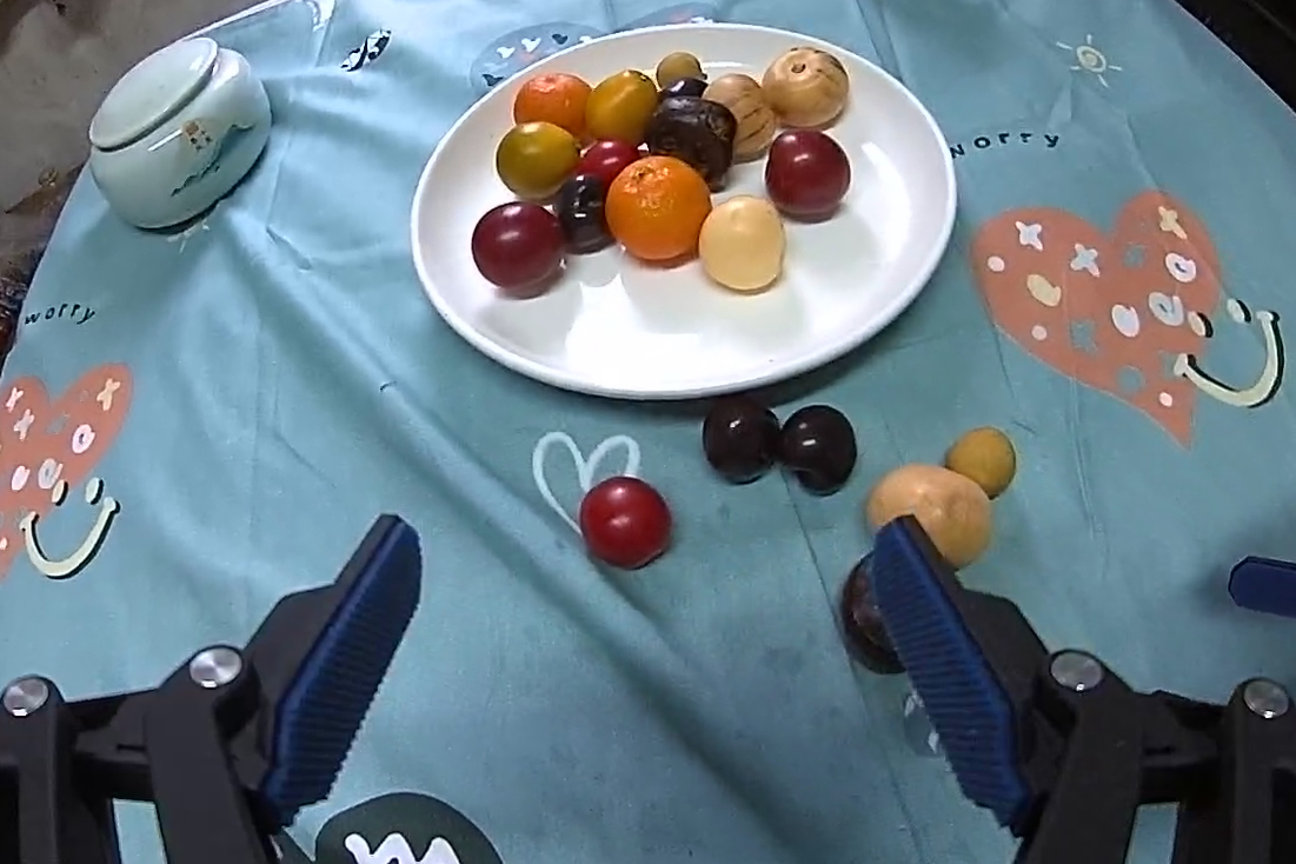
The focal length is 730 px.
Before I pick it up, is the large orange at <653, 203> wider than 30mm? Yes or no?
yes
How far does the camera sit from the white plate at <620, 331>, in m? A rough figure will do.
Around 0.30m.
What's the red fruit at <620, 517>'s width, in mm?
32mm, roughly.
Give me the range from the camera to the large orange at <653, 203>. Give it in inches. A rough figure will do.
The large orange at <653, 203> sits about 12in away.
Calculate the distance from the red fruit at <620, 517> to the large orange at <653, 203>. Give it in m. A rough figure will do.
Looks like 0.13m.
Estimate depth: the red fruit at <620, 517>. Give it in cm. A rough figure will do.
Maybe 24cm.
